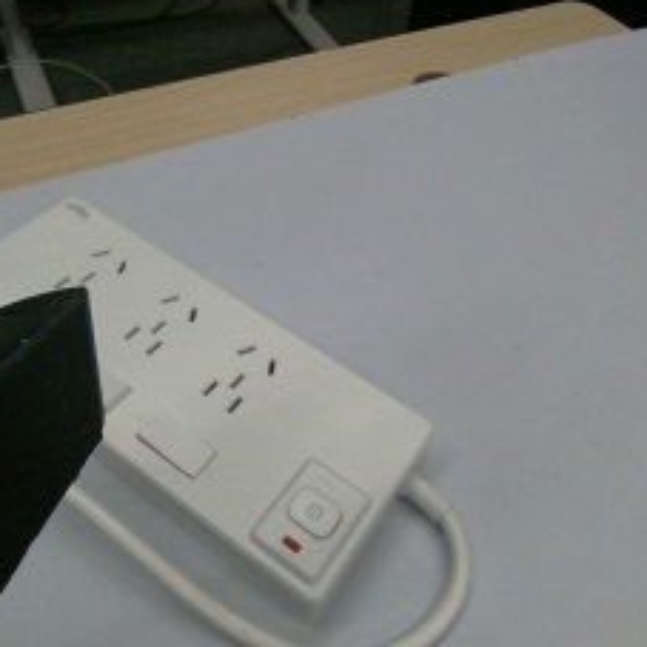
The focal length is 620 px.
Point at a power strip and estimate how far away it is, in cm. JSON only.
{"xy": [252, 431], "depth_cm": 24.1}
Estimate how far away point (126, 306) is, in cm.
27.2
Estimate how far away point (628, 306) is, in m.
0.339
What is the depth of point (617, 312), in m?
0.335
